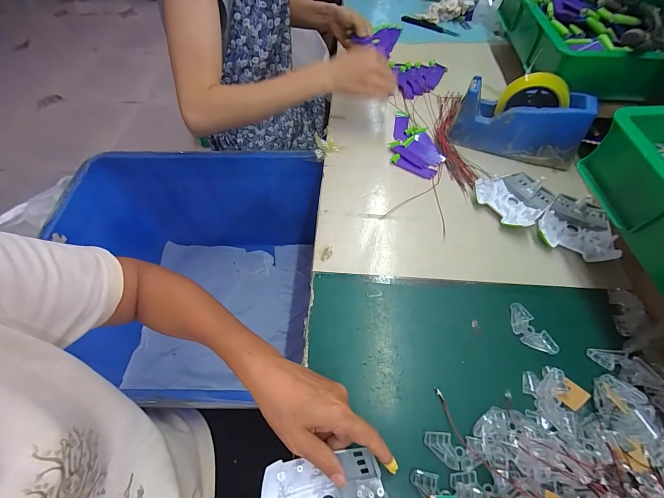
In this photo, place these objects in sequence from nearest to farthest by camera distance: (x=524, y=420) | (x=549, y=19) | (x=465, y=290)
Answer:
(x=524, y=420), (x=465, y=290), (x=549, y=19)

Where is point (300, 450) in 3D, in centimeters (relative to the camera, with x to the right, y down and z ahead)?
(-2.9, 18.2, 27.4)

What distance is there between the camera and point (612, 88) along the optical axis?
49.9cm

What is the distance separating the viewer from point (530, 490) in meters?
0.279

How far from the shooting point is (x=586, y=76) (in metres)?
0.485

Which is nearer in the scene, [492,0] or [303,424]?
[303,424]

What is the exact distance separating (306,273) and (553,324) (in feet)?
1.935

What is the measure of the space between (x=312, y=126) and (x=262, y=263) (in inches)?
15.91

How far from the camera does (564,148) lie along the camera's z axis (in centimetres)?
48.9

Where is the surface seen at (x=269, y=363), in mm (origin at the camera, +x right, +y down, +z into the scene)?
(-62, 111, 295)

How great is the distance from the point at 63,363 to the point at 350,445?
271 millimetres

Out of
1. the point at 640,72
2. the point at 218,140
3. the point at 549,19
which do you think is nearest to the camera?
the point at 640,72

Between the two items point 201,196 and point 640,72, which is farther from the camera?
point 201,196

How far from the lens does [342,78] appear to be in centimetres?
50.8

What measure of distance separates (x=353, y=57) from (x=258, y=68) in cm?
21.5

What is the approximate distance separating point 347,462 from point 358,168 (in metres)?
0.427

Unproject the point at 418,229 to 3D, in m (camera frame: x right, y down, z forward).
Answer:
(0.131, -0.030, 0.464)

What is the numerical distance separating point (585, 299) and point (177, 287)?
1.707ft

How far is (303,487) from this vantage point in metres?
0.294

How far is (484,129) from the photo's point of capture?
0.516 meters

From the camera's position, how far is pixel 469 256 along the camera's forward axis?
44.1 centimetres

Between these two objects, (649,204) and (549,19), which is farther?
(549,19)

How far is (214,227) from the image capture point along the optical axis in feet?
2.804
